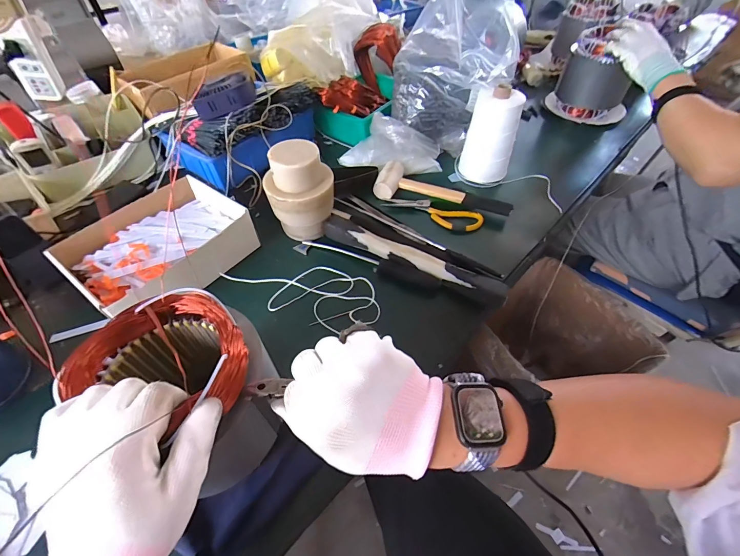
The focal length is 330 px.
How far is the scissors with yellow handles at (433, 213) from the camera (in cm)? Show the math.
Edge pixels: (384, 200), (482, 226)
True size ≈ 19.3 cm
Size in the image = √((482 - 384)² + (226 - 200)²) = 101 px
Depth = focal length · true size / size in the image = 330 · 19.3 / 101 = 63.1 cm
